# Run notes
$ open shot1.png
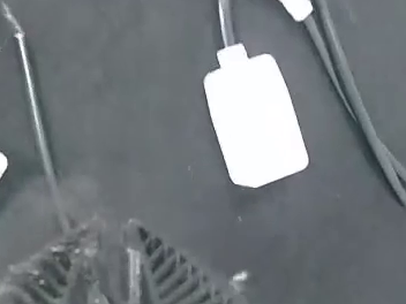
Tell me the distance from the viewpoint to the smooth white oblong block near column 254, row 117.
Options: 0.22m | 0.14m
0.22m
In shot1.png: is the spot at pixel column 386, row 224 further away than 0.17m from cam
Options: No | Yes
Yes
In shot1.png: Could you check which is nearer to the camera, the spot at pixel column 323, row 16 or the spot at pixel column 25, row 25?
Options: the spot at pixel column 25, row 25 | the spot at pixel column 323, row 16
the spot at pixel column 25, row 25
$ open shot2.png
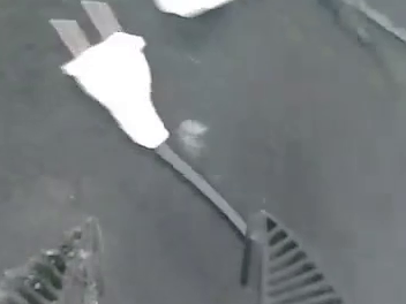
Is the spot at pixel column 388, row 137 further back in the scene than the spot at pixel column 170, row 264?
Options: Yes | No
Yes
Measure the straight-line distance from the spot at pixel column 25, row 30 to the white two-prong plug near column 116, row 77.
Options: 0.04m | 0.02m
0.04m
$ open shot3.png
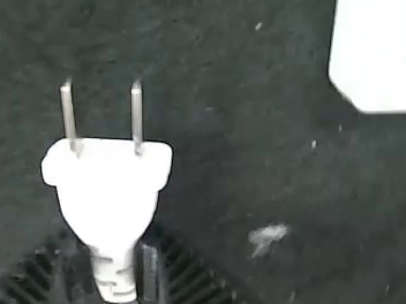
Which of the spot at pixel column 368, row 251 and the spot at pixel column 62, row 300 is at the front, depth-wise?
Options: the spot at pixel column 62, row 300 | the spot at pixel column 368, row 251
the spot at pixel column 62, row 300
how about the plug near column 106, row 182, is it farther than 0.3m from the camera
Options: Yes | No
No
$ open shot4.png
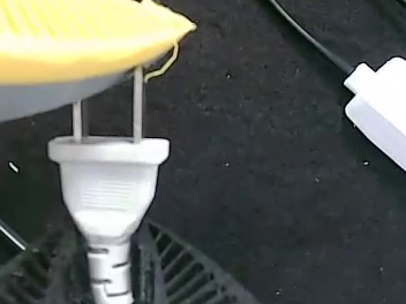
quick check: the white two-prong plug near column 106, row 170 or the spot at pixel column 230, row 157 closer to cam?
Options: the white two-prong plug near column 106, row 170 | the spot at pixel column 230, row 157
the white two-prong plug near column 106, row 170
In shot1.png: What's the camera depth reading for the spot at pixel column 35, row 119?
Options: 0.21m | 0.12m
0.21m
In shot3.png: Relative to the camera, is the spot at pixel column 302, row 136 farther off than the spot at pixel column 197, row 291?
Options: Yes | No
Yes
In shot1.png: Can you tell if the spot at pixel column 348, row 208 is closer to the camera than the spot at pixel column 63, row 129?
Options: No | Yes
No
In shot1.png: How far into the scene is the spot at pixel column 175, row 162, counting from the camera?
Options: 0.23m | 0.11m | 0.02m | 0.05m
0.23m
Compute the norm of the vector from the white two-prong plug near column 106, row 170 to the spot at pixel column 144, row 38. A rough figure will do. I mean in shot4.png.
0.03m
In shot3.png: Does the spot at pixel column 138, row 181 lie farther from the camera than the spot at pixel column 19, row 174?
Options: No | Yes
No
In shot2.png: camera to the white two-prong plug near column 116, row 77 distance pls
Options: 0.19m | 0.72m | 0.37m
0.19m
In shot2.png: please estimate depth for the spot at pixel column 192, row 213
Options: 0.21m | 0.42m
0.21m
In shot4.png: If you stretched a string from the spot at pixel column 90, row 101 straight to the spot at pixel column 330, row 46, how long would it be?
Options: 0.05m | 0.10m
0.10m
